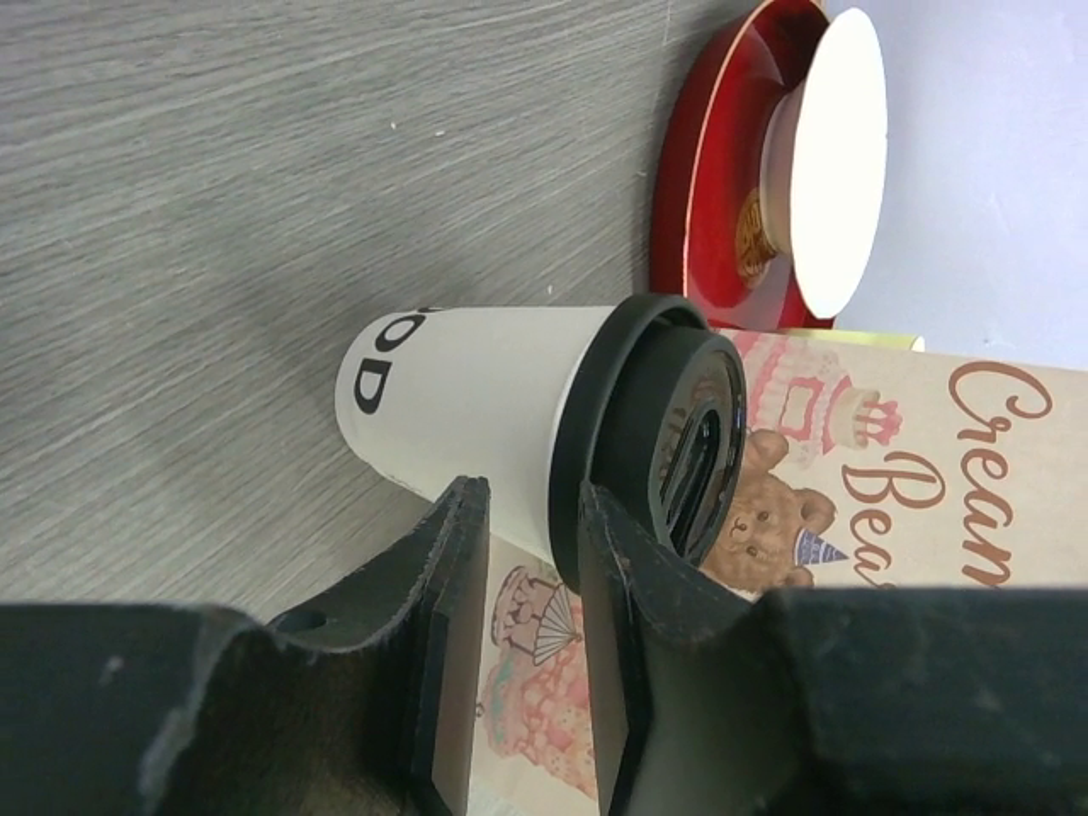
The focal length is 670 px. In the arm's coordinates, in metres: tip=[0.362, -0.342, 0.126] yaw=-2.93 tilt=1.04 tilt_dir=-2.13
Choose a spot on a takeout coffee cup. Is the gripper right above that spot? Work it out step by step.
Takeout coffee cup: at (538, 400)
Spot straight below the gripper: (272, 422)
Error right in the image ≈ 0.015 m
Error up in the image ≈ 0.018 m
Image right, in the arm's axes = (cos(yaw), sin(yaw)) = (cos(-2.93), sin(-2.93)) = (-0.978, -0.210)
Image up, in the arm's axes = (-sin(yaw), cos(yaw)) = (0.210, -0.978)
Move = error right * image right + error up * image up = 0.015 * (-0.978, -0.210) + 0.018 * (0.210, -0.978) = (-0.011, -0.021) m
New position = tip + move = (0.362, -0.342) + (-0.011, -0.021) = (0.351, -0.363) m
Length of the move = sqrt((-0.011)^2 + (-0.021)^2) = 0.024 m
Lined up (within 0.02 m)? 0.024 >= 0.02, so no
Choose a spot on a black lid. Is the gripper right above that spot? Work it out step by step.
Black lid: at (651, 424)
Spot straight below the gripper: (272, 422)
Error right in the image ≈ 0.023 m
Error up in the image ≈ 0.015 m
Image right, in the arm's axes = (cos(yaw), sin(yaw)) = (cos(-2.93), sin(-2.93)) = (-0.978, -0.210)
Image up, in the arm's axes = (-sin(yaw), cos(yaw)) = (0.210, -0.978)
Move = error right * image right + error up * image up = 0.023 * (-0.978, -0.210) + 0.015 * (0.210, -0.978) = (-0.019, -0.019) m
New position = tip + move = (0.362, -0.342) + (-0.019, -0.019) = (0.343, -0.361) m
Length of the move = sqrt((-0.019)^2 + (-0.019)^2) = 0.027 m
Lined up (within 0.02 m)? 0.027 >= 0.02, so no
